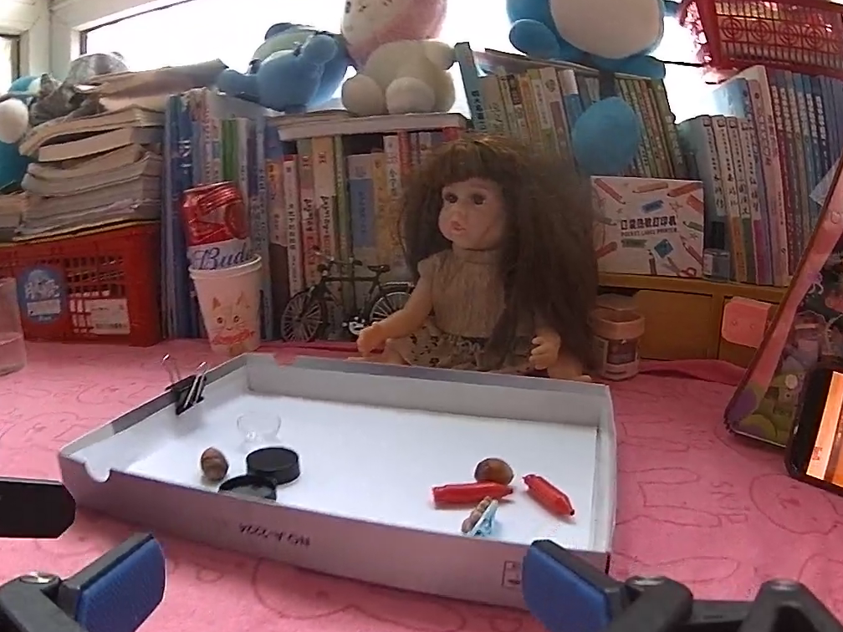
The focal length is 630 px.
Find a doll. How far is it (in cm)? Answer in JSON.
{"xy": [498, 231], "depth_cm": 51.6}
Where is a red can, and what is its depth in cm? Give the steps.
Location: (214, 209)
Edge pixels: (182, 218), (245, 208)
Size in the image = √((245 - 182)² + (218 - 208)²) = 64 px
Actual size ≈ 6.7 cm
Depth = focal length × actual size / size in the image = 630 × 6.7 / 64 = 66.0 cm
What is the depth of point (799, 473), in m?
0.34
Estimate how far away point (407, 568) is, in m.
0.27
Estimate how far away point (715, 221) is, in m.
0.53
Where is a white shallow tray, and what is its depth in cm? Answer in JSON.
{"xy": [377, 435], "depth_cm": 44.2}
